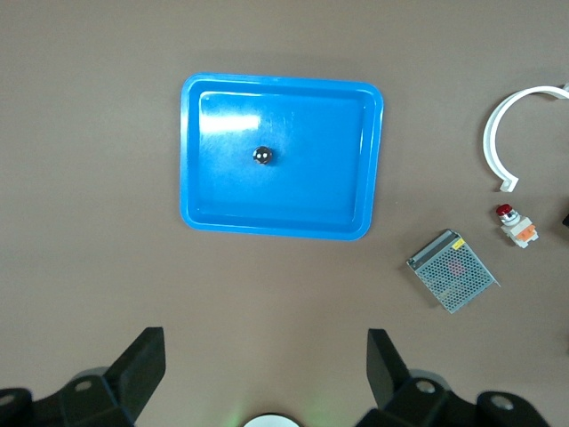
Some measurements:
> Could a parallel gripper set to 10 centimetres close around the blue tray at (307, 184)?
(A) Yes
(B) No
(B) No
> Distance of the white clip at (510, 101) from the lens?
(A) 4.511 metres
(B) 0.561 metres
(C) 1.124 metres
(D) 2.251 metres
(B) 0.561 metres
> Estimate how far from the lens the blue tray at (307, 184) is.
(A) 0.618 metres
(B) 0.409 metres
(A) 0.618 metres
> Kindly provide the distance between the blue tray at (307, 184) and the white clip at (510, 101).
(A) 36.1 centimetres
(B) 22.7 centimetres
(A) 36.1 centimetres
